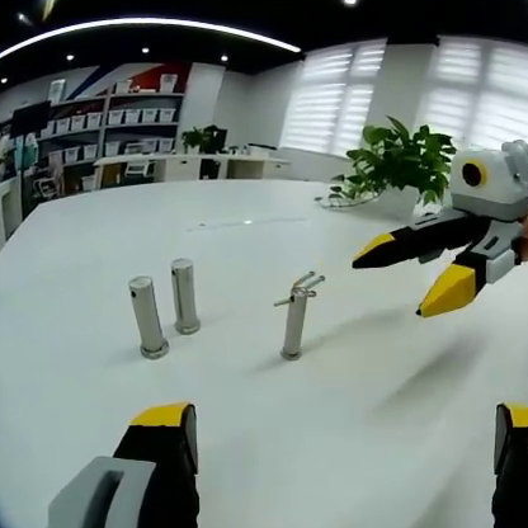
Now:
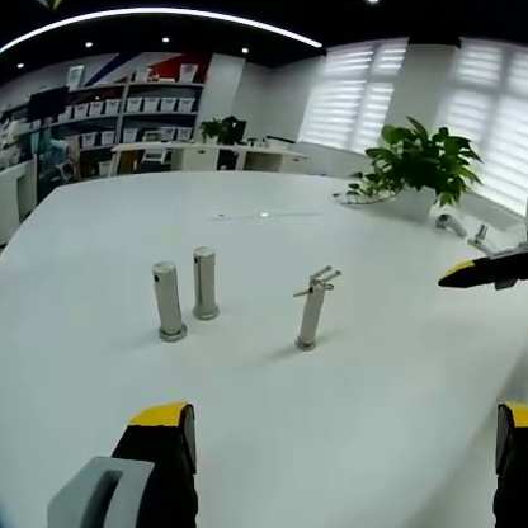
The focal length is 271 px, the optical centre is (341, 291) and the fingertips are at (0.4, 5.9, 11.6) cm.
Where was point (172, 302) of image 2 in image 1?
[151, 317]
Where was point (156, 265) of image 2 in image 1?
[133, 281]
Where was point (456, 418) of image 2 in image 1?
[453, 419]
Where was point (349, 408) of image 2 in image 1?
[340, 418]
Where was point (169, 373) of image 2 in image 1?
[153, 390]
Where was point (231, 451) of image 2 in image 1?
[225, 460]
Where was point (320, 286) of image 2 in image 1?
[302, 293]
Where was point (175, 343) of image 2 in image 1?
[158, 359]
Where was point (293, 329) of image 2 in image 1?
[278, 339]
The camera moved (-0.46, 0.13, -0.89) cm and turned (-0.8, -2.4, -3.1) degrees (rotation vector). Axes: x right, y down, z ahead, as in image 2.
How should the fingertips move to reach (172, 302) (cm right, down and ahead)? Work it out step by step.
In image 1: (151, 317)
Lens distortion: too large to triangulate
Depth ≈ 18.3 cm
Right of the camera ≈ -13.4 cm
Down from the camera ≈ 0.9 cm
Offset = (right, down, depth) − fingertips = (-13.4, 0.9, 18.3) − (0.4, 5.9, 11.6) = (-13.8, -5.0, 6.7) cm
Between the fingers? no
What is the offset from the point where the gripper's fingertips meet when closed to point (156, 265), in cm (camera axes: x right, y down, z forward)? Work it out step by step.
In image 1: (133, 281)
Lens distortion: too large to triangulate
Depth ≈ 16.9 cm
Right of the camera ≈ -14.0 cm
Down from the camera ≈ -1.9 cm
Offset = (right, down, depth) − fingertips = (-14.0, -1.9, 16.9) − (0.4, 5.9, 11.6) = (-14.4, -7.8, 5.3) cm
Between the fingers? no
